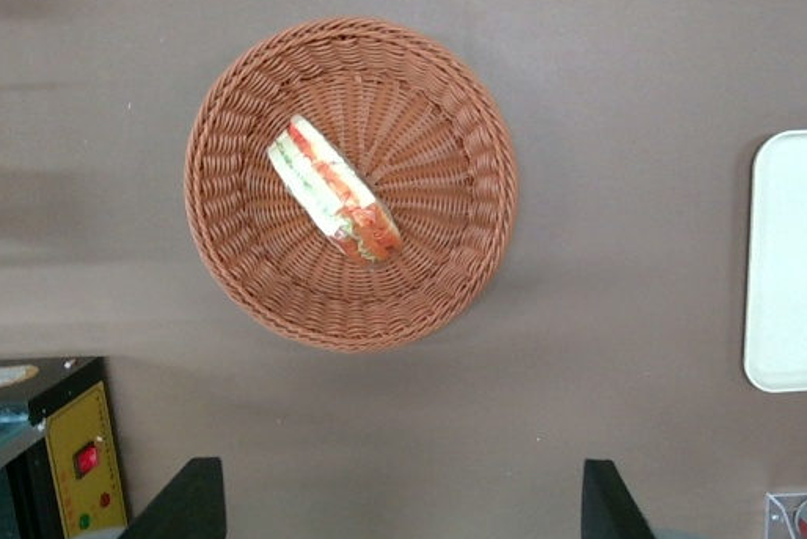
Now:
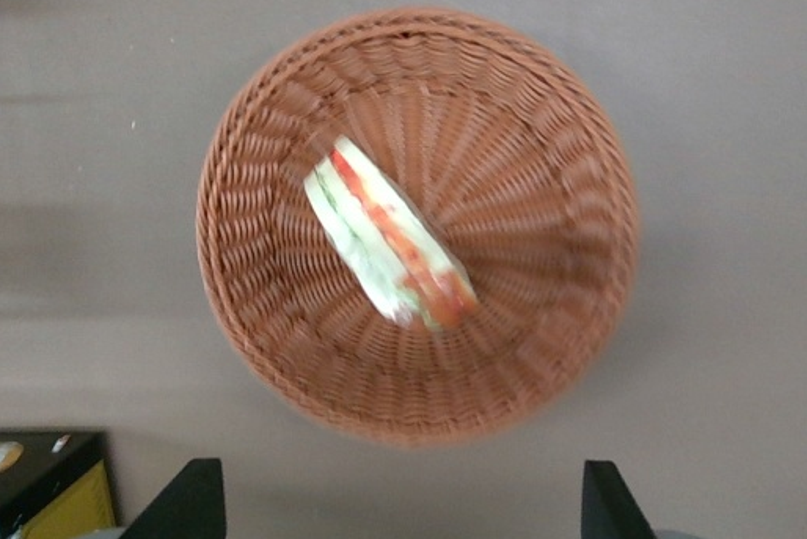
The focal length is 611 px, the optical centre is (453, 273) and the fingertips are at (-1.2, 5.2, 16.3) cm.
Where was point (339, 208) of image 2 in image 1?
[294, 165]
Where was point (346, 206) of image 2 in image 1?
[299, 164]
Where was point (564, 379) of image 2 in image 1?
[468, 295]
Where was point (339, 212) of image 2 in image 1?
[294, 168]
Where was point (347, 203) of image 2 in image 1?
[301, 161]
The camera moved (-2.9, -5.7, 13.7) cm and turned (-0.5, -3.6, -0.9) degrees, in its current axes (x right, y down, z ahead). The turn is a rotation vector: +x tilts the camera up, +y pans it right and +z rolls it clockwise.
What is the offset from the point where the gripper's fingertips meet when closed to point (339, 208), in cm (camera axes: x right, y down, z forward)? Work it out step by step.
Same point in image 1: (294, 165)
Lens distortion: small
Without the rotation = (294, 165) rotated by (0.5, 3.6, 0.9) degrees = (336, 159)
Shift in y = 159 - 208 = -49 px
Pixels from centre = 159 - 273 = -114 px
Depth = (focal length * move down - pixels from centre * move ahead) / shift = (611 * (-5.7) - (-114) * 13.7) / (-49) = (-3482.7 - (-1561.8)) / (-49) = -1920.9 / (-49) = 39.2 cm
Right of the camera = (x - centre x) * depth / focal length = (339 - 453) * 39.2 / 611 = -7.3 cm
Down from the camera = (y - centre y) * depth / focal length = (208 - 273) * 39.2 / 611 = -4.2 cm
From the fingertips = (right, down, depth) - fingertips = (-7.3, -4.2, 39.2) - (-1.2, 5.2, 16.3) = (-6.1, -9.4, 22.9) cm
If I closed now, would that point be between the fingertips? no
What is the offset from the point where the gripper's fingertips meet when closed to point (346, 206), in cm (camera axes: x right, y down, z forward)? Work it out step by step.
Same point in image 1: (299, 164)
Lens distortion: small
Without the rotation = (299, 164) rotated by (0.5, 3.6, 0.9) degrees = (341, 158)
Shift in y = 158 - 206 = -48 px
Pixels from centre = 158 - 273 = -115 px
Depth = (focal length * move down - pixels from centre * move ahead) / shift = (611 * (-5.7) - (-115) * 13.7) / (-48) = (-3482.7 - (-1575.5)) / (-48) = -1907.2 / (-48) = 39.7 cm
Right of the camera = (x - centre x) * depth / focal length = (346 - 453) * 39.7 / 611 = -7.0 cm
Down from the camera = (y - centre y) * depth / focal length = (206 - 273) * 39.7 / 611 = -4.4 cm
From the fingertips = (right, down, depth) - fingertips = (-7.0, -4.4, 39.7) - (-1.2, 5.2, 16.3) = (-5.8, -9.6, 23.4) cm
If I closed now, would that point be between the fingertips? no
